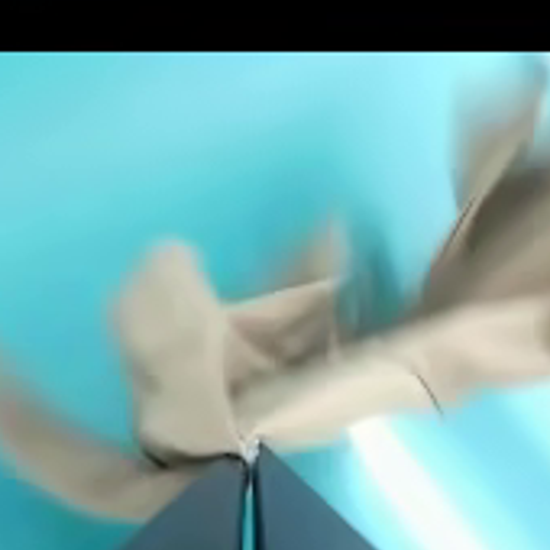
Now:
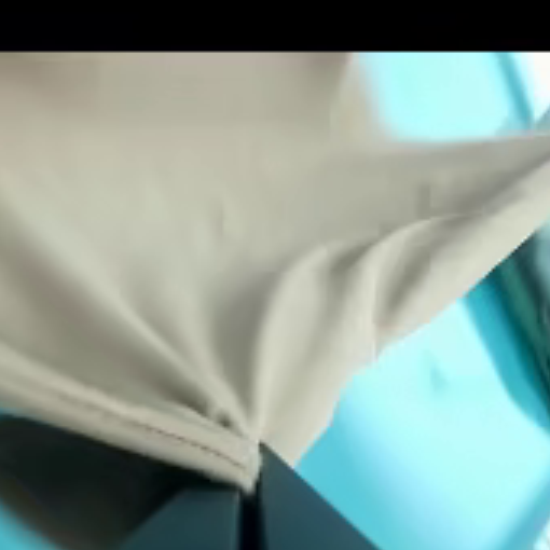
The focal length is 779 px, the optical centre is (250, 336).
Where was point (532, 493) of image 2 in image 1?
out of view
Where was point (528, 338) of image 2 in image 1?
out of view
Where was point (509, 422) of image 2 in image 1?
out of view
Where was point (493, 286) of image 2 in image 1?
out of view
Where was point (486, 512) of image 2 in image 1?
out of view
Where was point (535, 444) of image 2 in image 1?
out of view
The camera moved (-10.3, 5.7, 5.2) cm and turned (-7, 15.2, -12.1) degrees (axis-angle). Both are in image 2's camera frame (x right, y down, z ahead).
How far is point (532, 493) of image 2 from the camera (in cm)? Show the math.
Match in image 1: out of view, so can't triangulate
Depth by eye ≈ 76.1 cm
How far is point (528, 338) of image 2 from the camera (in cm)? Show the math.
Match in image 1: out of view, so can't triangulate
Depth by eye ≈ 84.7 cm
